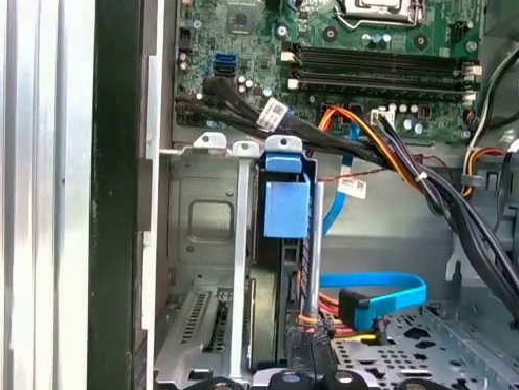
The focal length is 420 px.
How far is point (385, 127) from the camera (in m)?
0.302
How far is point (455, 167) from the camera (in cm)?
35.2
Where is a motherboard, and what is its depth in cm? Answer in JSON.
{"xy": [358, 19], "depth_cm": 33.1}
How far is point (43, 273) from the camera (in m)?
0.347
